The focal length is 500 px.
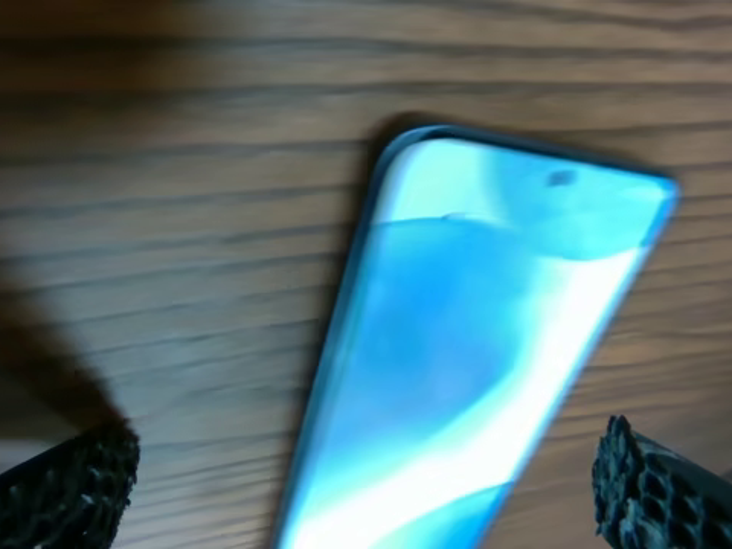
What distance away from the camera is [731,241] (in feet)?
0.49

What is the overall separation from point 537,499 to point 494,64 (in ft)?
0.56

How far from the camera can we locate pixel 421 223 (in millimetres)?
90

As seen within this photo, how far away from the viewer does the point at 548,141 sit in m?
0.10

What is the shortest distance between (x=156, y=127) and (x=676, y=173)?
0.389 feet

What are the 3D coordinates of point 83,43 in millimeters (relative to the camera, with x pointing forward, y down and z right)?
(62, -29, -36)

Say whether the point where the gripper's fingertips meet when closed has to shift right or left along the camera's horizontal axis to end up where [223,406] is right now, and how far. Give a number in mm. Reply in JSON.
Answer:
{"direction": "left", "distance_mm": 29}

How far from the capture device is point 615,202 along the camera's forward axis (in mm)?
107

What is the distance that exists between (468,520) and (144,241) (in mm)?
133

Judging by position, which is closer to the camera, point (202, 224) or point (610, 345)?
point (202, 224)

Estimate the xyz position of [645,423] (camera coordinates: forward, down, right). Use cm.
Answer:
(19.6, 5.9, 11.2)

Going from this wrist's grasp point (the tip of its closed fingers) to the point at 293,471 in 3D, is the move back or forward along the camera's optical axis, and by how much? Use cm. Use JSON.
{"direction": "forward", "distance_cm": 2.4}

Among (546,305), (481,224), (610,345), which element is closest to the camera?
(481,224)

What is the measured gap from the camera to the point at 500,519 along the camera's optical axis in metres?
0.19

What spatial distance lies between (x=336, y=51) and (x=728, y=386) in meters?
0.23

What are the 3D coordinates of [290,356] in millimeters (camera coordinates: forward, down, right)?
(103, 17, -16)

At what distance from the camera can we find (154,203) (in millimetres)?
76

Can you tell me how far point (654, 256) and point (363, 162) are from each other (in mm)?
97

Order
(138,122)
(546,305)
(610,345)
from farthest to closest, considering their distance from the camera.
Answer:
(610,345) → (546,305) → (138,122)

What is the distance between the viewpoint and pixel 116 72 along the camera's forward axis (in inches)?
2.57

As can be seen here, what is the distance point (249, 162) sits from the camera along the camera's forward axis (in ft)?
0.26

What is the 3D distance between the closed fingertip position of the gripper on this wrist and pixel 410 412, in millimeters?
24

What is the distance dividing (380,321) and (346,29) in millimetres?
52

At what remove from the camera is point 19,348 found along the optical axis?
8.0 cm

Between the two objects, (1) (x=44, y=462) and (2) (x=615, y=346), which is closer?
(1) (x=44, y=462)

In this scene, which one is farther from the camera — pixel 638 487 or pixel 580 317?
pixel 580 317

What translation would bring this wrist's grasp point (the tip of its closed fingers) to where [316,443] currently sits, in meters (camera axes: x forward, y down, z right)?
(0.016, 0.004, -0.011)
